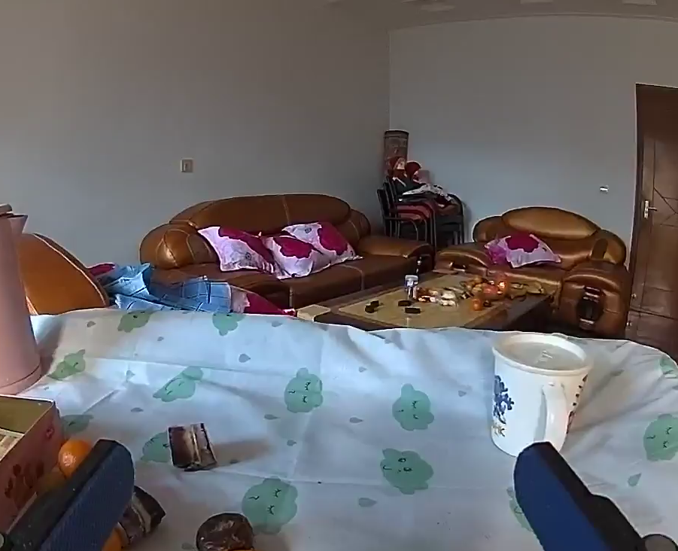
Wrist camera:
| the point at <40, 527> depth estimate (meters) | 0.06 |
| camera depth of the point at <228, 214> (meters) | 3.04 |
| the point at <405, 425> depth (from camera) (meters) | 0.44 |
